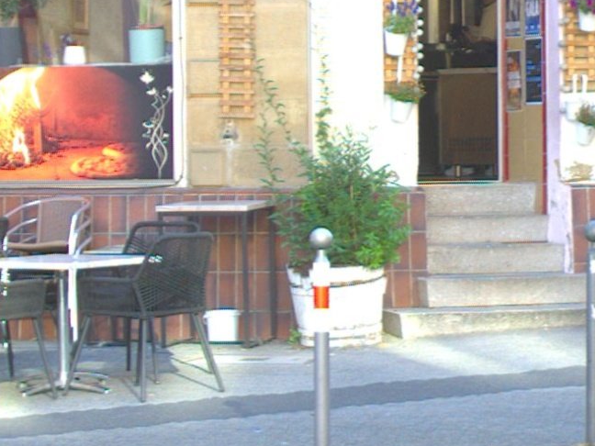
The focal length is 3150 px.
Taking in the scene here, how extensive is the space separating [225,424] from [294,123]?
15.3 feet

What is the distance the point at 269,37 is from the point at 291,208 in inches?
47.2

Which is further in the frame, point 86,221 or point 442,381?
point 86,221

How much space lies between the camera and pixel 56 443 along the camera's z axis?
15228mm

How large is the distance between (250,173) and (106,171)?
3.45ft

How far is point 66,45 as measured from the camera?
24.3 meters

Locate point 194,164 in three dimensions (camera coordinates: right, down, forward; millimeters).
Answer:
(-676, -383, 20682)

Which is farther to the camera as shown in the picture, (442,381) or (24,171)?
(24,171)

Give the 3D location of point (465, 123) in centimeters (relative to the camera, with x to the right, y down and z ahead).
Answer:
(134, -79, 2492)

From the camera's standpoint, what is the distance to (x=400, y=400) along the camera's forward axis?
660 inches

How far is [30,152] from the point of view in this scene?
69.1 ft

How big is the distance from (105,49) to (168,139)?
0.80m

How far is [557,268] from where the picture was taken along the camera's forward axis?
20.7 metres

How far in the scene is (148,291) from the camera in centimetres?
1690

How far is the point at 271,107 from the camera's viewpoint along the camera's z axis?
20381 millimetres

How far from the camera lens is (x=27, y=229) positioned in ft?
62.7

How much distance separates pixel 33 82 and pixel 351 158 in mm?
2355

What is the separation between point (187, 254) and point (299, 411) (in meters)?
4.15

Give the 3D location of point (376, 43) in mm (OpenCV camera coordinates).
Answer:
(509, -1151, 20257)

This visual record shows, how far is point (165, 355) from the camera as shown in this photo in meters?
19.5
